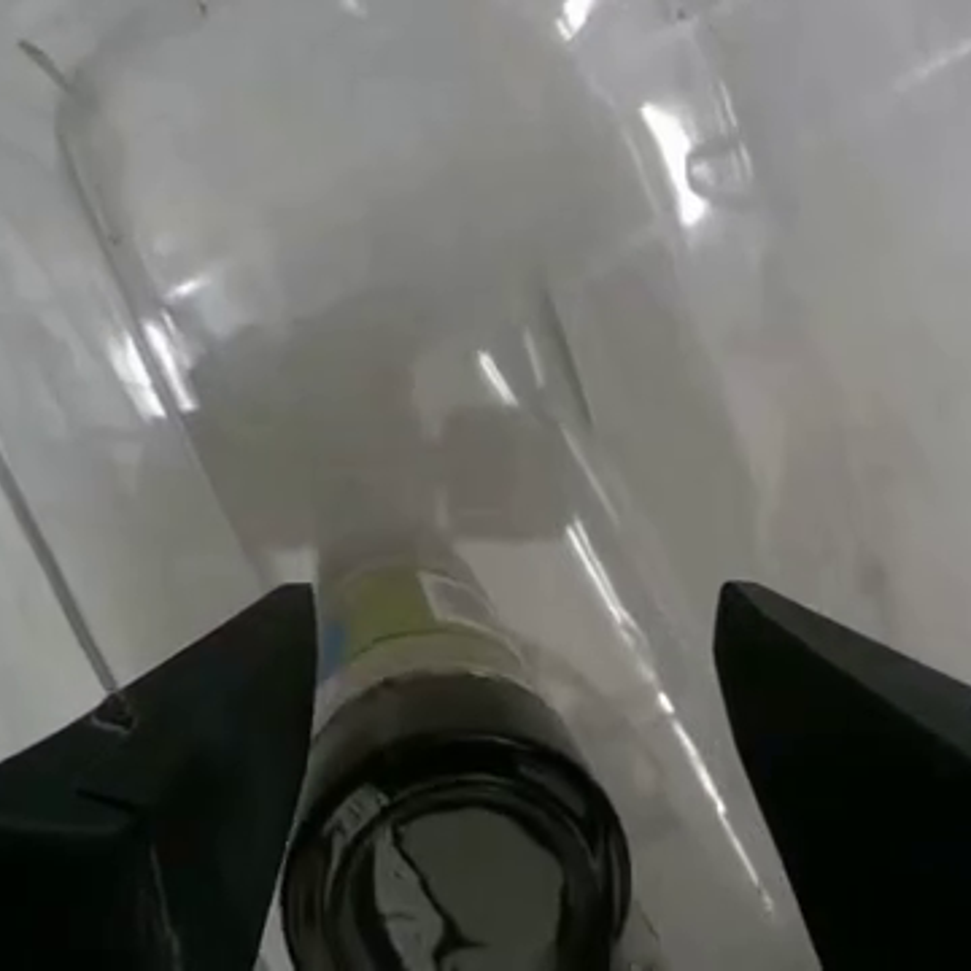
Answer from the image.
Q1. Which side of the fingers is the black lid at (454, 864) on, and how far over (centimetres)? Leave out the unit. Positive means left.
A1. 1.1

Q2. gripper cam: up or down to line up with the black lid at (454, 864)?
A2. down

